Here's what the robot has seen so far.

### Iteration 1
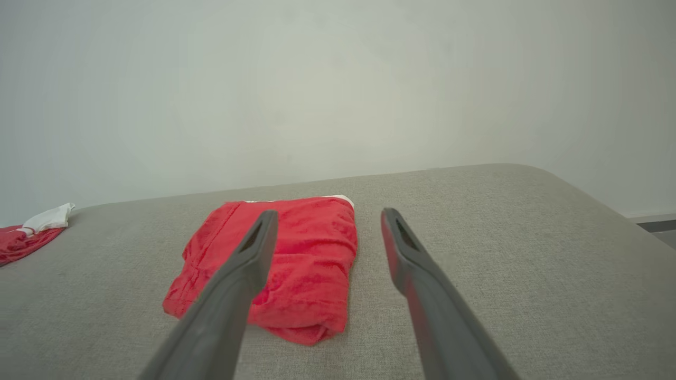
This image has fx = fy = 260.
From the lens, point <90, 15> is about 546 mm away.

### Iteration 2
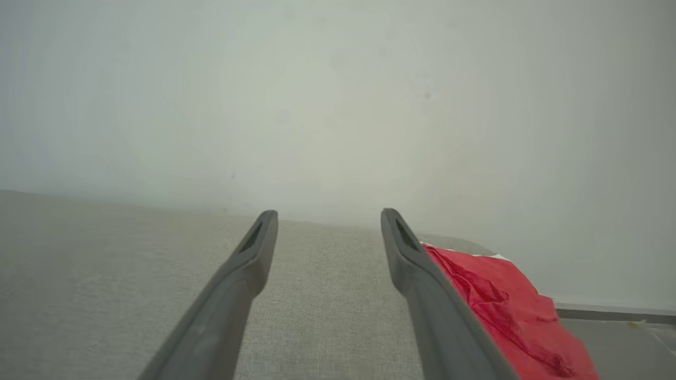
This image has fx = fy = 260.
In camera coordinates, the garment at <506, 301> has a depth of 216 mm.
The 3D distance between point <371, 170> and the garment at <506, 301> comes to 369 mm.
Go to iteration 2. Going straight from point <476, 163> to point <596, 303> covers 544 mm.
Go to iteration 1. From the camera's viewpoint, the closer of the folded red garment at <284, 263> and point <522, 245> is the folded red garment at <284, 263>.

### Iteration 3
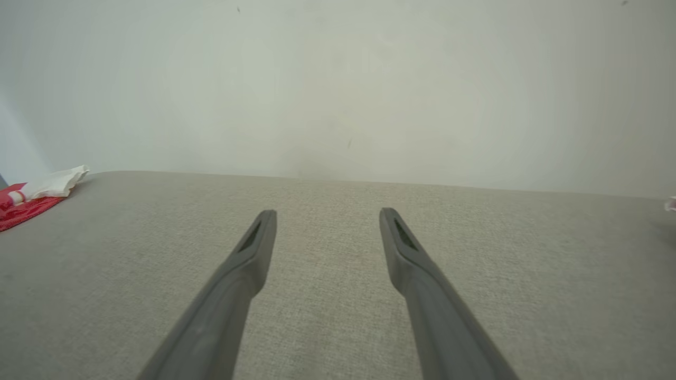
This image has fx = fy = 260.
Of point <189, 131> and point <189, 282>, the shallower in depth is point <189, 282>.

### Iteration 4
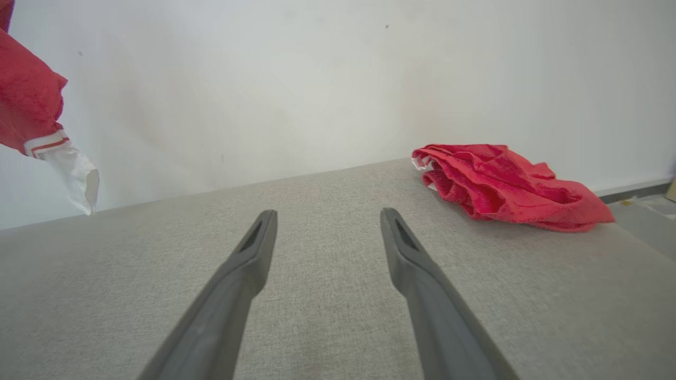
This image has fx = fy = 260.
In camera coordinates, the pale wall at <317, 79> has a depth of 509 mm.
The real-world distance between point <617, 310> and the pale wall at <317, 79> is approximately 527 mm.
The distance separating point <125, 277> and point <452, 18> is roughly 649 mm.
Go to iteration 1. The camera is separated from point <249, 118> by 627 mm.
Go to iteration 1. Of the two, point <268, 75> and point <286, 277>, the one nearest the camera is point <286, 277>.
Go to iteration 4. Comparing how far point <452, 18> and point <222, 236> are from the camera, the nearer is point <222, 236>.
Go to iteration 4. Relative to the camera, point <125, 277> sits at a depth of 242 mm.
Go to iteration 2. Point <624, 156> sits 498 mm from the camera.
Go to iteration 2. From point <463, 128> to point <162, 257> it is 535 mm.
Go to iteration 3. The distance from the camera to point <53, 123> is 744 mm.
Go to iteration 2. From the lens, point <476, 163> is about 522 mm away.
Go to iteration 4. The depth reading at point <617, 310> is 168 mm.
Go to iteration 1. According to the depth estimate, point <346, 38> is 538 mm from the camera.
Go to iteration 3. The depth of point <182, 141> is 625 mm.
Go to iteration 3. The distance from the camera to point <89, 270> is 219 mm.
